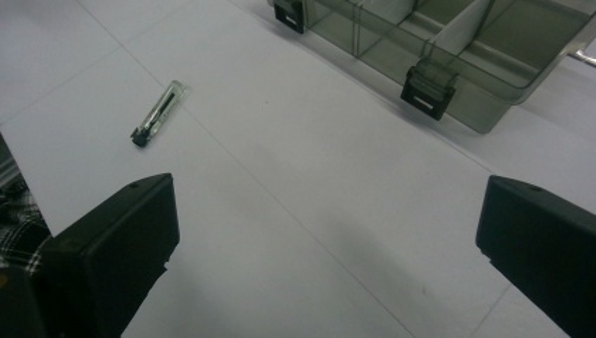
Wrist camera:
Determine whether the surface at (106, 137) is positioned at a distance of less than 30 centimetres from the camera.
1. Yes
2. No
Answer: 1
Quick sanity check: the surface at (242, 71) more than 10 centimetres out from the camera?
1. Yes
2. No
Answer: 1
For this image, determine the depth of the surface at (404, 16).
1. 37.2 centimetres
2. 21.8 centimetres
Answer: 2
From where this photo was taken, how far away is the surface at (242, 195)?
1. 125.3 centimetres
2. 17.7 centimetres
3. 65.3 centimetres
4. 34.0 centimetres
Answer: 2
